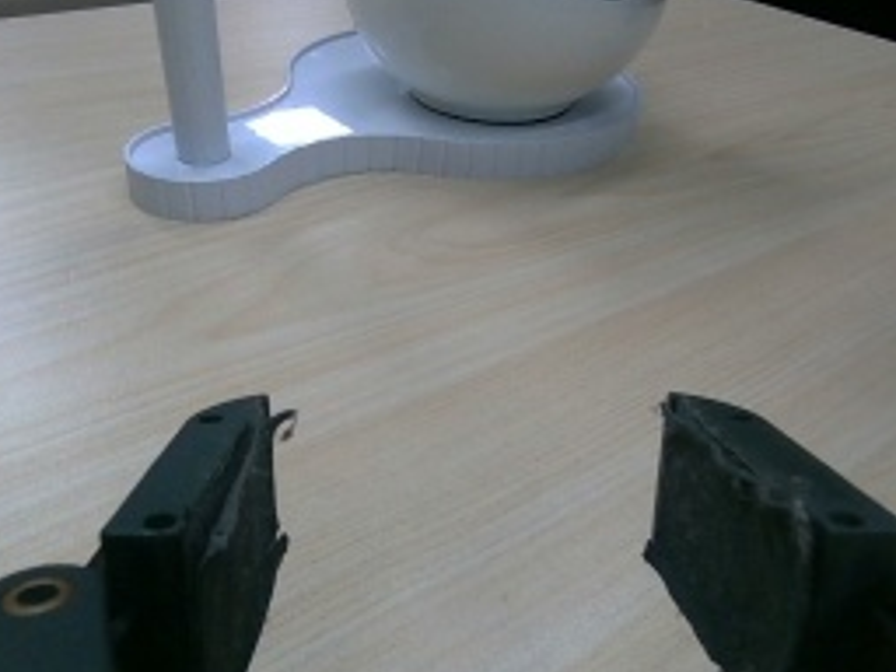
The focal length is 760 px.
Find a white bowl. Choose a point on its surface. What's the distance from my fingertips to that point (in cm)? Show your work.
Where the fingertips would meet: at (474, 446), depth ≈ 11.4 cm
White bowl: at (498, 43), depth ≈ 27.5 cm
Forward = object depth - fingertip depth = 27.5 - 11.4 = 16.1 cm
Right of the fingertips ≈ 2.3 cm
Down from the fingertips ≈ -13.6 cm
Straight-line distance = sqrt(forward^2 + right^2 + down^2) = sqrt(16.1^2 + 2.3^2 + (-13.6)^2) = 21.2 cm
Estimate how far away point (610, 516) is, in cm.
17.5
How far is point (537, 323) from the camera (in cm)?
23.2
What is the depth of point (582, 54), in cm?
28.1
